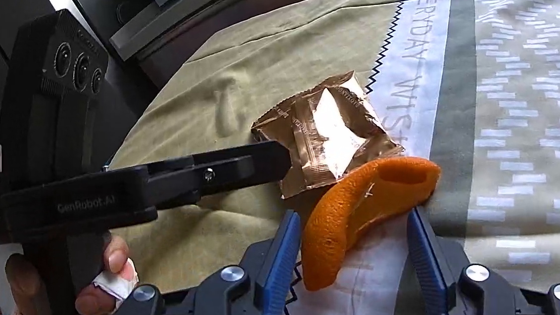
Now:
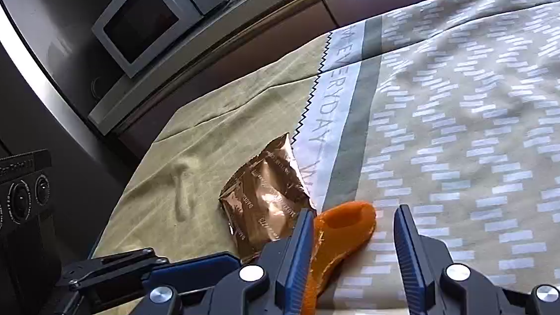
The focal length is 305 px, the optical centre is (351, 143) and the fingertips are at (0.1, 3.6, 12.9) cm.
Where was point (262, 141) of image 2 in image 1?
[337, 56]
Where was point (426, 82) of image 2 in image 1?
[530, 22]
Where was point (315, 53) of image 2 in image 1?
out of view
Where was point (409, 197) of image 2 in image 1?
[538, 118]
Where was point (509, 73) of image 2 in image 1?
out of view
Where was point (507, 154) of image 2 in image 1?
out of view
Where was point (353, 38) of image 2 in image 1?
out of view
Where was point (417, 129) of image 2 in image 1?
[531, 59]
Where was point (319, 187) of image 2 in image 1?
[425, 101]
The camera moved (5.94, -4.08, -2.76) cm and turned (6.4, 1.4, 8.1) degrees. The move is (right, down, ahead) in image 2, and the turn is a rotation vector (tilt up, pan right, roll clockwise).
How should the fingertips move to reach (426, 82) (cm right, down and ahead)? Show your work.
Match in image 1: (530, 22)
Lens distortion: too large to triangulate
Depth by eye ≈ 23.1 cm
Right of the camera ≈ 5.9 cm
Down from the camera ≈ -4.8 cm
Offset = (right, down, depth) − fingertips = (5.9, -4.8, 23.1) − (0.1, 3.6, 12.9) = (5.8, -8.4, 10.2) cm
Between the fingers? no
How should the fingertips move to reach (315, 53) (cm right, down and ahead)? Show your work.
Match in image 1: out of view, so can't triangulate
Depth by eye ≈ 35.0 cm
Right of the camera ≈ -4.3 cm
Down from the camera ≈ -10.8 cm
Offset = (right, down, depth) − fingertips = (-4.3, -10.8, 35.0) − (0.1, 3.6, 12.9) = (-4.4, -14.4, 22.1) cm
Between the fingers? no
